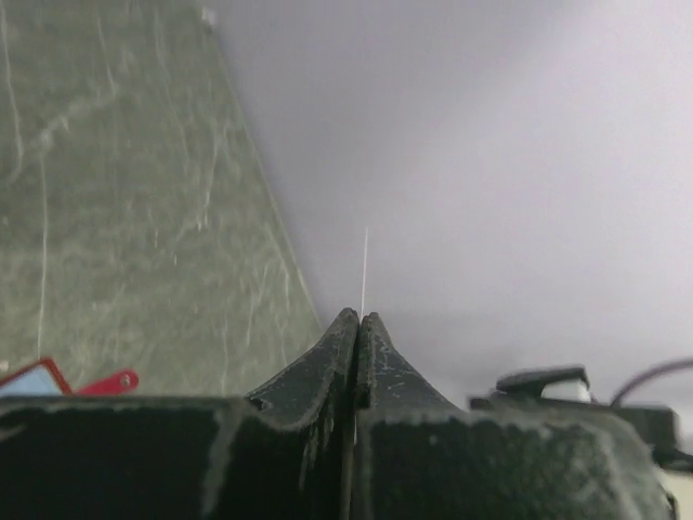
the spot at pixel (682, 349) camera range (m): 0.698
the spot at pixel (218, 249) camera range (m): 0.676
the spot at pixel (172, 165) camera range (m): 0.654
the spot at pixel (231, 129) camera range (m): 0.799
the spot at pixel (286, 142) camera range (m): 0.871
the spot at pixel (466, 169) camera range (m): 0.745
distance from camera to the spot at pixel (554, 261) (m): 0.714
